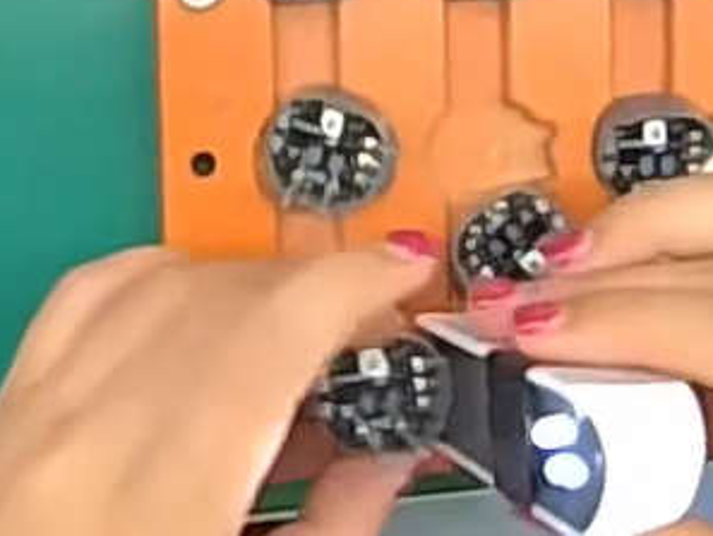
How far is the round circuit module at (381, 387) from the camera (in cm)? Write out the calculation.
Opposite edges: (311, 394), (451, 394)
Real span ≈ 2.9 cm
Span in the image = 451 − 311 = 140 px
Focal length ≈ 1510 px
Depth = focal length × real span / span in the image = 1510 × 2.9 / 140 = 31.3 cm
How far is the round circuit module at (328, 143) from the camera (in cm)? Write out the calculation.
Opposite edges: (259, 150), (397, 150)
Real span ≈ 3.1 cm
Span in the image = 397 − 259 = 138 px
Depth = focal length × real span / span in the image = 1510 × 3.1 / 138 = 33.9 cm
